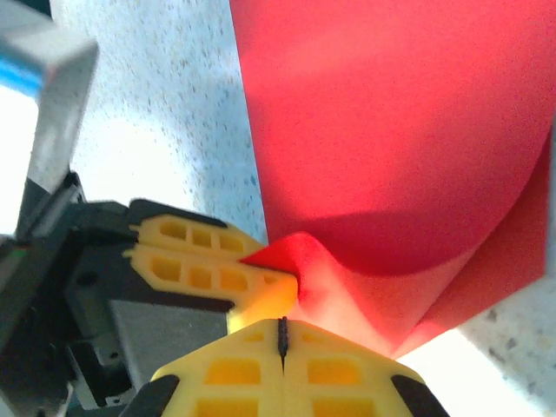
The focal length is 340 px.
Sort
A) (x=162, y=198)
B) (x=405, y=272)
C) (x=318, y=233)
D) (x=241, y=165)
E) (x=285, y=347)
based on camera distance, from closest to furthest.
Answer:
(x=285, y=347), (x=405, y=272), (x=318, y=233), (x=241, y=165), (x=162, y=198)

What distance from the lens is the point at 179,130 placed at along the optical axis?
0.211 meters

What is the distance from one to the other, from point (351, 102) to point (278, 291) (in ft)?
0.228

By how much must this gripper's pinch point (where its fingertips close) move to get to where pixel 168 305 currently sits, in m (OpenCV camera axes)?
(-0.033, -0.008, 0.005)

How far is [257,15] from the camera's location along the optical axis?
13.9cm

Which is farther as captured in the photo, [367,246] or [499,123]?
[367,246]

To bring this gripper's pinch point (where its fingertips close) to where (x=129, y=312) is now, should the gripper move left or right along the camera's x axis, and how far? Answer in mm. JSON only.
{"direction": "left", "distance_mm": 44}

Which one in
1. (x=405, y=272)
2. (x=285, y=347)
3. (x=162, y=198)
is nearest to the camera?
(x=285, y=347)

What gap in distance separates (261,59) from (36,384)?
133 millimetres

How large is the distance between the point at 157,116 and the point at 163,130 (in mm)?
13

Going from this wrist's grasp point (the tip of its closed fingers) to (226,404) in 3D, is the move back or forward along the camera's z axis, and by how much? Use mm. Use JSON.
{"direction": "back", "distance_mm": 36}

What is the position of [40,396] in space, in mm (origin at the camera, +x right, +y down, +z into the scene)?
(-63, 49, 89)

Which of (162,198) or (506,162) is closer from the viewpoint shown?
(506,162)

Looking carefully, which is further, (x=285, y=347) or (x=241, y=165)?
(x=241, y=165)

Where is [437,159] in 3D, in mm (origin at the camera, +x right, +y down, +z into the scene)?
(42, -14, 90)

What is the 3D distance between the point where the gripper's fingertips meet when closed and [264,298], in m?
0.025

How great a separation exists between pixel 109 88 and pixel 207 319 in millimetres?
299

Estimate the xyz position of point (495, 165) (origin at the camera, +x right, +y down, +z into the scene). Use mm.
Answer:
(51, -11, 79)

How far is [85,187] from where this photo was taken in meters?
0.471

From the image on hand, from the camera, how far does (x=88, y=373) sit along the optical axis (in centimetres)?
11.3

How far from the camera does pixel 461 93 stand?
83mm

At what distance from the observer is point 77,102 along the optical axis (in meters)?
0.102

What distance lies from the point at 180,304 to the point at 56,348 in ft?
0.124

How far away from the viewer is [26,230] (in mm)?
114

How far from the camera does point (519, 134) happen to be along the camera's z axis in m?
0.075

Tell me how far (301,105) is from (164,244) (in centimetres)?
7.1

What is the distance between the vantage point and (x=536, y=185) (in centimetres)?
7.3
